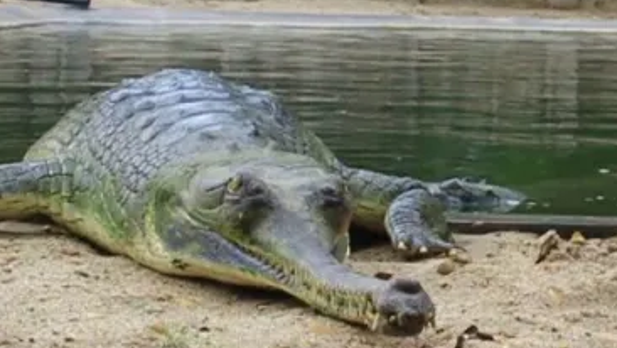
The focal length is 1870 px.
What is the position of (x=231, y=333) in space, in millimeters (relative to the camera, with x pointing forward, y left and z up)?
(4549, 183, -383)

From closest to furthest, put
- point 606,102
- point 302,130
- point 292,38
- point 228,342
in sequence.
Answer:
point 228,342
point 302,130
point 606,102
point 292,38

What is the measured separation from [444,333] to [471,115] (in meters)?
6.75

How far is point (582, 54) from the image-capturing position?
18.7 metres

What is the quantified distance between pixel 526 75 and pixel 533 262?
31.7 feet

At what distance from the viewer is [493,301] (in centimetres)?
493

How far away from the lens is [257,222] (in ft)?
16.6

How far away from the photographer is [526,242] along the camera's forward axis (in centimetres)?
598

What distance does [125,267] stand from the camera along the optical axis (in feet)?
18.5

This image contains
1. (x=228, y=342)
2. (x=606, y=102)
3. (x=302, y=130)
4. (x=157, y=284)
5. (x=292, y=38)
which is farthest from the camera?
(x=292, y=38)

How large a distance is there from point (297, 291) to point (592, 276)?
93 cm

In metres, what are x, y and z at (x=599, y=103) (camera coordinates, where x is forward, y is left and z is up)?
(12.08, -1.89, 0.45)

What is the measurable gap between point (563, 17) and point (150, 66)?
15.0m

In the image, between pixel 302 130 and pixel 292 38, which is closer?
pixel 302 130

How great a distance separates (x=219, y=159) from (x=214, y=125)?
41cm

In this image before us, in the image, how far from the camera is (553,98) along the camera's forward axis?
41.0 ft

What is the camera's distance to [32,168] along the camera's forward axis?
6491 millimetres

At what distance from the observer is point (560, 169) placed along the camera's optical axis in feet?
27.5

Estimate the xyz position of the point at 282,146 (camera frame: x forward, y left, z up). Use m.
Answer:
(6.11, 0.08, 0.09)

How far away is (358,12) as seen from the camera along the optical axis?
1147 inches

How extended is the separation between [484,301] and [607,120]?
19.8ft

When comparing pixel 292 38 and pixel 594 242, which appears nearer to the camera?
pixel 594 242

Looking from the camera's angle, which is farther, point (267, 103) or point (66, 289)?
point (267, 103)
